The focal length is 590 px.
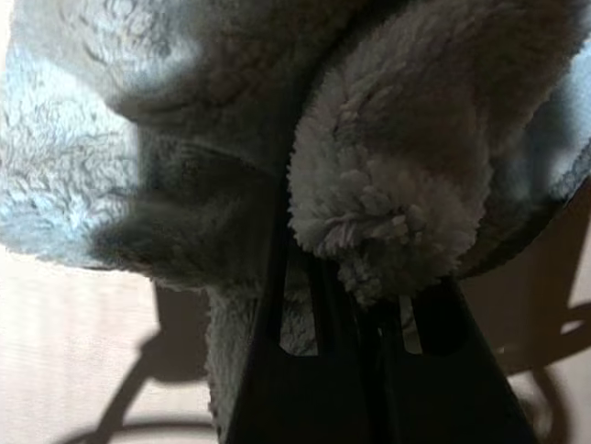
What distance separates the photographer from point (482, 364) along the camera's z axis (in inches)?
3.19

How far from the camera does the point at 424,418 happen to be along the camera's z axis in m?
0.07

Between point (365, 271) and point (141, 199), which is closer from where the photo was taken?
point (365, 271)

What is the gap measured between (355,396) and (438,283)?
25 mm

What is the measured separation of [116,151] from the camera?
120 millimetres

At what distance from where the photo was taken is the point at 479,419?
0.07 m

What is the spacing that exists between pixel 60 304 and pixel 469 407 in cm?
12.6

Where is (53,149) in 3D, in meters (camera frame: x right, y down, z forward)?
(-0.050, -0.015, 0.121)

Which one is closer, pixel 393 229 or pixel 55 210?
pixel 393 229

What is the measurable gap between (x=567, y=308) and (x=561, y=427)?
0.05 metres

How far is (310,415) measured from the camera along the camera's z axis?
0.08 meters

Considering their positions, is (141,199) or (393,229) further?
(141,199)

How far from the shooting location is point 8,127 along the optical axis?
0.12m

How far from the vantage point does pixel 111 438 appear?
0.19 meters

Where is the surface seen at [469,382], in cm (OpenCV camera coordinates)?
(2.3, 2.1, 7.9)

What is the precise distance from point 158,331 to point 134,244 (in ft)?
0.18

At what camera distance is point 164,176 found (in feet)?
0.40

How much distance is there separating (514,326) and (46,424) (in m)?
0.15

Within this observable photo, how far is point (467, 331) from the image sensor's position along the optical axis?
0.280 feet

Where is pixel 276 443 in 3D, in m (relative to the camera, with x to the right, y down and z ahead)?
(-0.002, 0.026, 0.072)

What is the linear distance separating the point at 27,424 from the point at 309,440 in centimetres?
14.7
